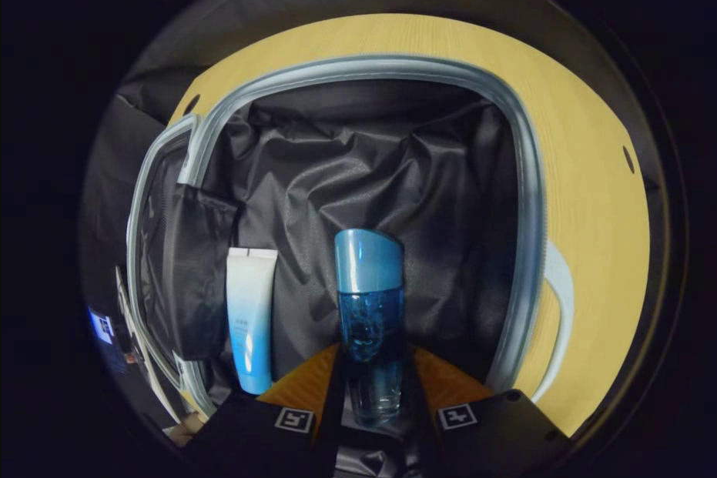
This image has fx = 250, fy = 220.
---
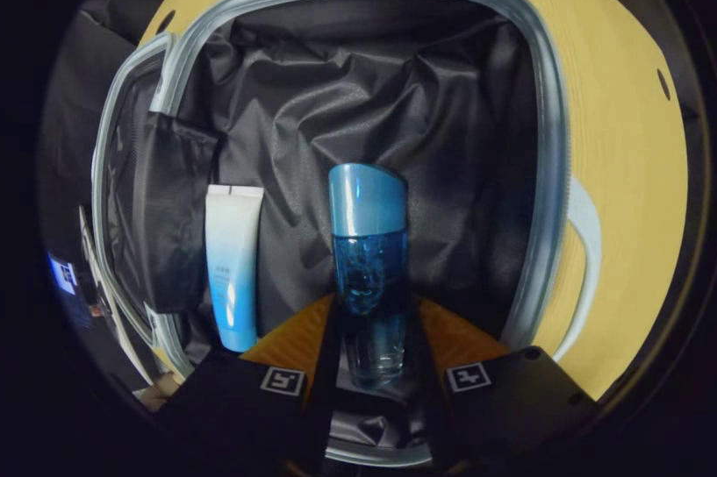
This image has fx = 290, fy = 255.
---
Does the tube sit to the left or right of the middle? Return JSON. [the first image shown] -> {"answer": "left"}
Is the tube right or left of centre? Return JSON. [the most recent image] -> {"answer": "left"}
